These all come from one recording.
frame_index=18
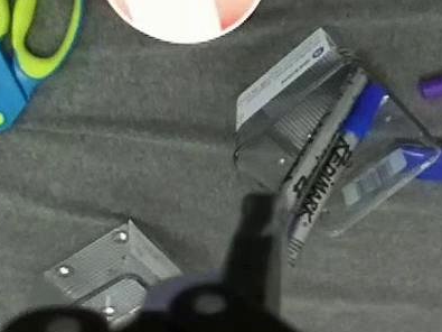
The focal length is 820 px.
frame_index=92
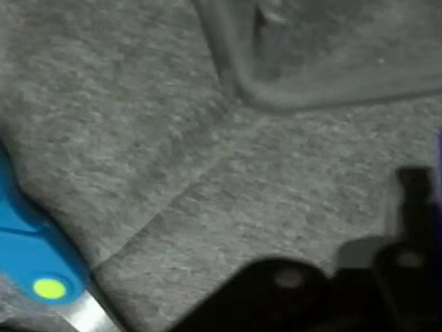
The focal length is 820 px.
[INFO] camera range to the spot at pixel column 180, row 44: 22.9 cm
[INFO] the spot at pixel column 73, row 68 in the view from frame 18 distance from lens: 55.0 cm
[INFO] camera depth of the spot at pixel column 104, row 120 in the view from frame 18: 57.3 cm
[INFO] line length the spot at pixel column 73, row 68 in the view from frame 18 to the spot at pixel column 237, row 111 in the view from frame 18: 11.1 cm
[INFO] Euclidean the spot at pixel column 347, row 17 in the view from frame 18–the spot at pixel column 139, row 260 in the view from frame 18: 23.5 cm
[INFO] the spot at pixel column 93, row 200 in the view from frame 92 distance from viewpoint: 27.2 cm
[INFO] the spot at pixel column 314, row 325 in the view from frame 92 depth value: 11.5 cm
